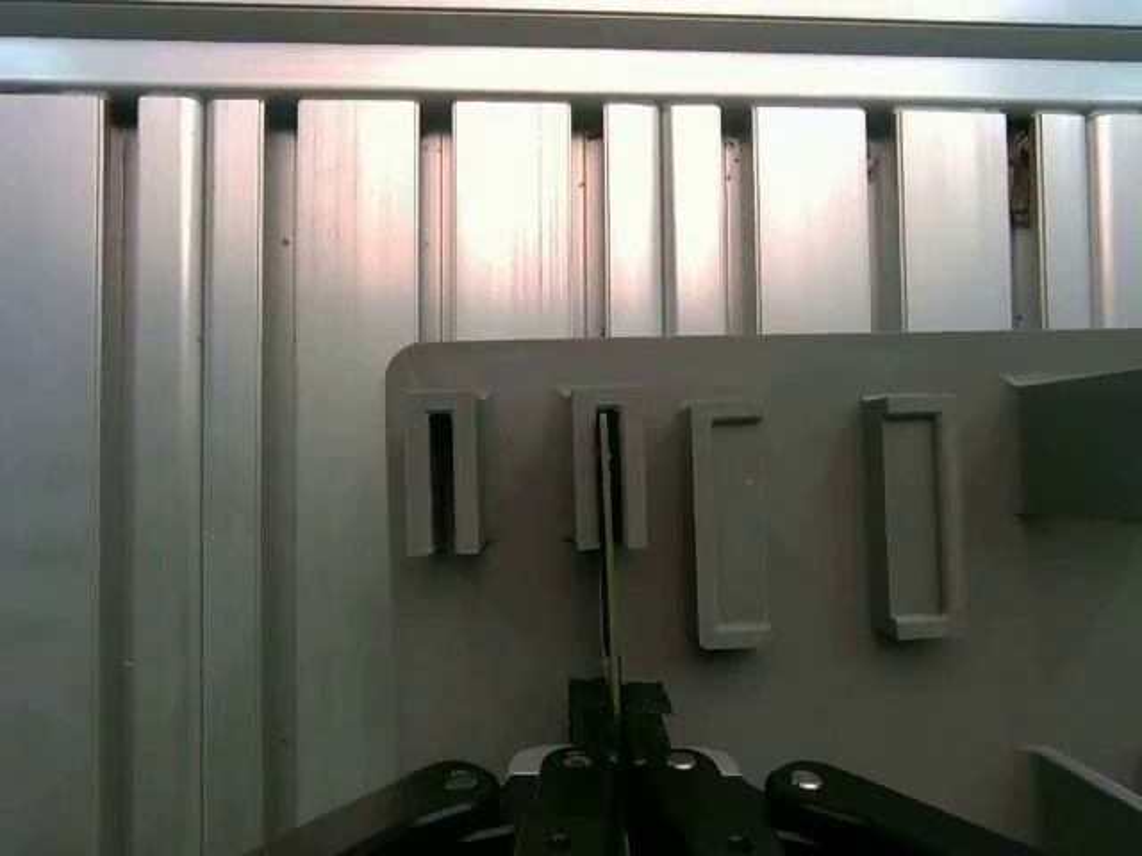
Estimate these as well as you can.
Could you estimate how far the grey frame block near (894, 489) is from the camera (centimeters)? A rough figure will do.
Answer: 17
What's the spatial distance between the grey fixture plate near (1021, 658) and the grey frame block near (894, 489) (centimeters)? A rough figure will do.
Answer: 6
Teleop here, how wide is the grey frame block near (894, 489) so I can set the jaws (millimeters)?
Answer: 21
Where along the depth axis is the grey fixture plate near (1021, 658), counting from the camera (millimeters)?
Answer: 180
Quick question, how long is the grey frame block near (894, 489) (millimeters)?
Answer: 58
